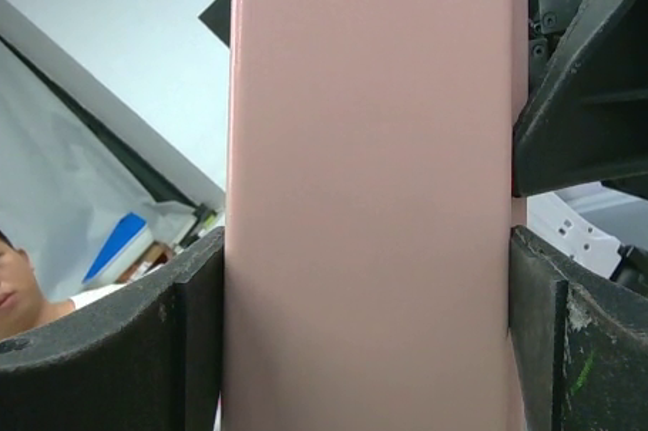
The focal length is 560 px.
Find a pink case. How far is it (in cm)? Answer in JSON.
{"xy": [370, 384], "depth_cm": 12.7}
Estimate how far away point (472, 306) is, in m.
0.129
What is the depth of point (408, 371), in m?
0.128
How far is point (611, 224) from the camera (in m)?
0.854
